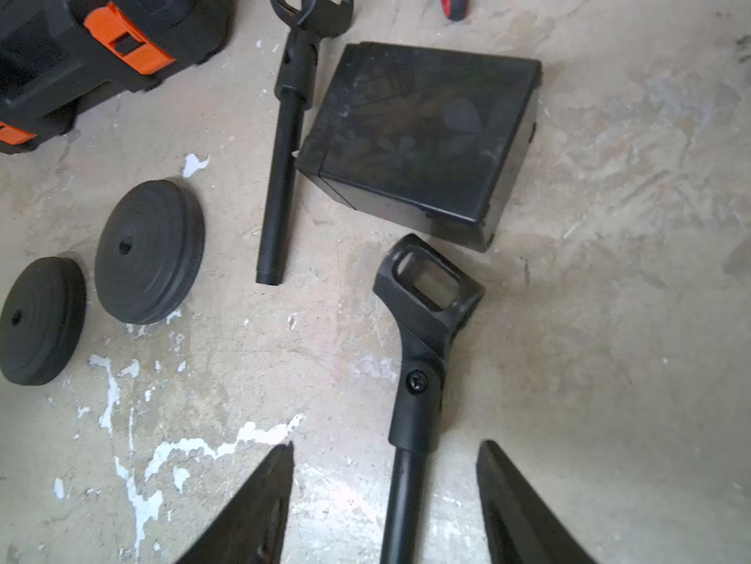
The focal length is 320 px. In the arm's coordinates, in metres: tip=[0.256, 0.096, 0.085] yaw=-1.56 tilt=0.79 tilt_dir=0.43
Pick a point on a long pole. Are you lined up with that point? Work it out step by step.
Long pole: at (413, 391)
Where the gripper would land, going straight down: (428, 431)
Gap right in the image ≈ -0.007 m
Gap up in the image ≈ 0.016 m
Image right, in the arm's axes = (cos(yaw), sin(yaw)) = (cos(-1.56), sin(-1.56)) = (0.011, -1.000)
Image up, in the arm's axes = (-sin(yaw), cos(yaw)) = (1.000, 0.011)
Move = gap right × image right + gap up × image up = -0.007 × (0.011, -1.000) + 0.016 × (1.000, 0.011) = (0.016, 0.007) m
Target = tip + move = (0.256, 0.096) + (0.016, 0.007) = (0.272, 0.103) m
Distance to move = √(0.016² + 0.007²) = 0.017 m
Lined up (within 0.02 m)? 0.017 < 0.02, so yes
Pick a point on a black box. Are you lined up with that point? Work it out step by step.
Black box: at (421, 137)
Where the gripper would land, going straight down: (428, 431)
Gap right in the image ≈ 0.007 m (measured parallel to the ground, though from here the point appears left of the landing spot)
Gap up in the image ≈ 0.119 m
Image right, in the arm's axes = (cos(yaw), sin(yaw)) = (cos(-1.56), sin(-1.56)) = (0.011, -1.000)
Image up, in the arm's axes = (-sin(yaw), cos(yaw)) = (1.000, 0.011)
Move = gap right × image right + gap up × image up = 0.007 × (0.011, -1.000) + 0.119 × (1.000, 0.011) = (0.119, -0.006) m
Target = tip + move = (0.256, 0.096) + (0.119, -0.006) = (0.375, 0.090) m
Distance to move = √(0.119² + (-0.006)²) = 0.119 m
Lined up (within 0.02 m)? 0.119 ≥ 0.02, so no
